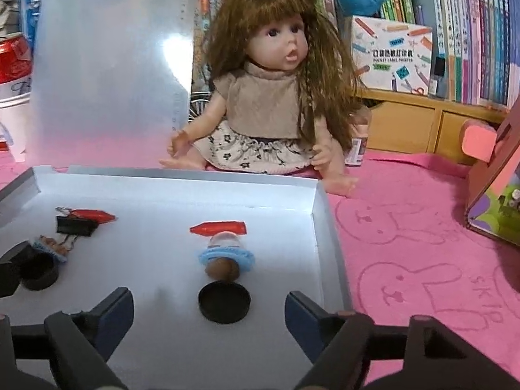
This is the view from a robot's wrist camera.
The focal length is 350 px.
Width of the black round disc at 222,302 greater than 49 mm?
no

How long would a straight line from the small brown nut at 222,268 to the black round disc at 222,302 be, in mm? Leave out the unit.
27

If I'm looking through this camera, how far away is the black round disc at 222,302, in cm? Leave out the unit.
22

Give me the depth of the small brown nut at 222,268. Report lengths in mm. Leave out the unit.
238

